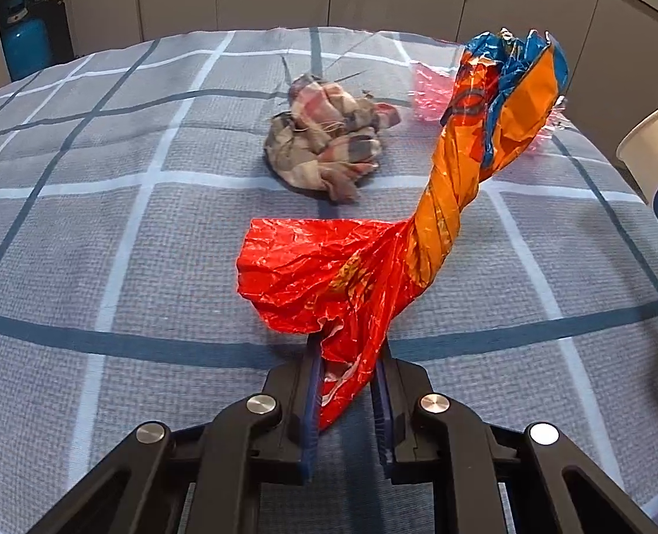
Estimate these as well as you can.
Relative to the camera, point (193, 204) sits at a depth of 18.6 centimetres.
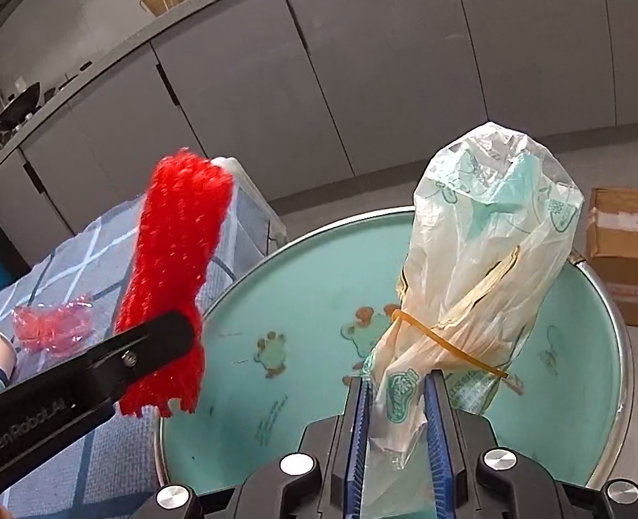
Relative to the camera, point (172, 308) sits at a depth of 15.6 centimetres.
